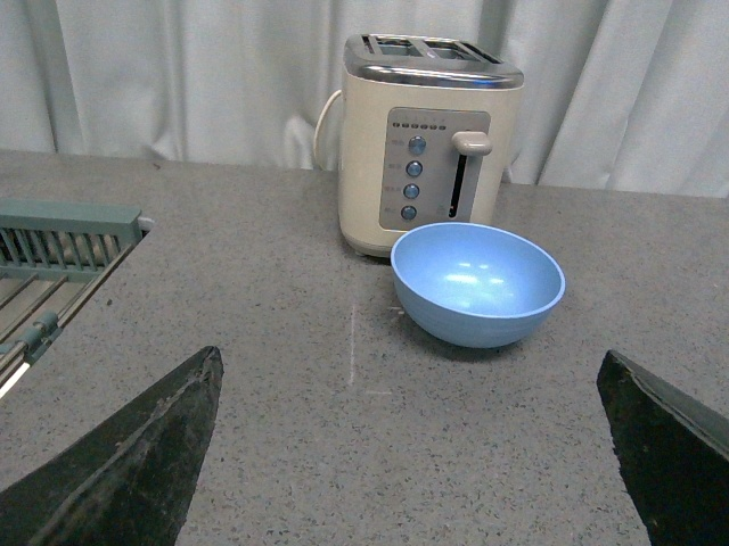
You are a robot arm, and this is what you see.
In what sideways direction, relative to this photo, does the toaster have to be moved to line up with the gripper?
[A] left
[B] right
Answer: [A] left
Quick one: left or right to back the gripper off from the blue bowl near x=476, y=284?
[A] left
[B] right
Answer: [A] left
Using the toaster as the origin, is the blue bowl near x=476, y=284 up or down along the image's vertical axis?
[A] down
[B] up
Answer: [A] down
